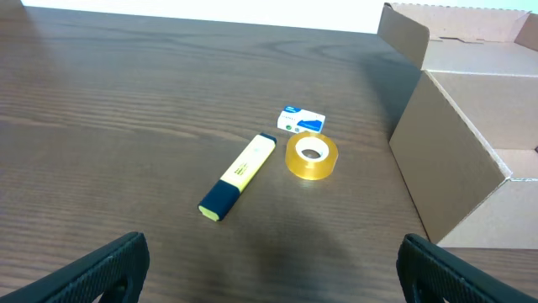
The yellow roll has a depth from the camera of 0.281m.
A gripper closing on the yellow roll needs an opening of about 0.054m.
